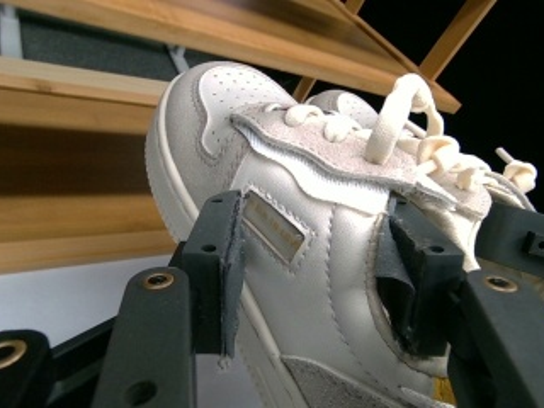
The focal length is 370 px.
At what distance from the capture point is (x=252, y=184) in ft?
0.33

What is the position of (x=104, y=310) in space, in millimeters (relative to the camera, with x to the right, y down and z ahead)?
(-118, 75, 260)

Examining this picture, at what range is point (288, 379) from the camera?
3.49 inches

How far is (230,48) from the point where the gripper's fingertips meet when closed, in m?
0.13

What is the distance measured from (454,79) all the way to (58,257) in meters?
1.15

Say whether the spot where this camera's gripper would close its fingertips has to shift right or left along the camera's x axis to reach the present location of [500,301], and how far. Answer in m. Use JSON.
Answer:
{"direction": "right", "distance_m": 0.029}

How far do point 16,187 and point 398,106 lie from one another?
305 mm

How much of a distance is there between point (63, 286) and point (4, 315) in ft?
0.12

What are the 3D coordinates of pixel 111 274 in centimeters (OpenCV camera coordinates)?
(-12.2, 5.4, 28.1)

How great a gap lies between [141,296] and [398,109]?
75mm

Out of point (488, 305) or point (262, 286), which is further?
point (262, 286)

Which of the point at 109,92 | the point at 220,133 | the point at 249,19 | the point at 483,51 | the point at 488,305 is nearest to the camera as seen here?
the point at 488,305

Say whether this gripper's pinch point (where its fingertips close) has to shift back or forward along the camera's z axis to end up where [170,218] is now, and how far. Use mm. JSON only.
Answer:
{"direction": "forward", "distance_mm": 20}

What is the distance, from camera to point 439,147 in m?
0.15

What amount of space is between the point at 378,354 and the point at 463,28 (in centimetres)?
33.7

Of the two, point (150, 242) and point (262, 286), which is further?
point (150, 242)

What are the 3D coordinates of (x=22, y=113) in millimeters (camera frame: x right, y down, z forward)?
(-234, -86, 346)

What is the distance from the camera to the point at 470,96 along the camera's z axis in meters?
1.05

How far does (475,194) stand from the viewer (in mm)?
130

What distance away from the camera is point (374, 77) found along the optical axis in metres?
0.28

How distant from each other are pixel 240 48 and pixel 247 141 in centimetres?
11.8

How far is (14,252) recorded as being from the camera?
0.25 m

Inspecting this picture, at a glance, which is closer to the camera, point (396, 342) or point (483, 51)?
point (396, 342)

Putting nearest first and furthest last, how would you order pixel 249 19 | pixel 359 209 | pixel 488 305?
1. pixel 488 305
2. pixel 359 209
3. pixel 249 19

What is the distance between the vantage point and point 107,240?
11.40 inches

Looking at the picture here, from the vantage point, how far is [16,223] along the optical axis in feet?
0.88

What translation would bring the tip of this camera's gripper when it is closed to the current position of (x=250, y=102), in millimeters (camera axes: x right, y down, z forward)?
(-18, -47, 29)
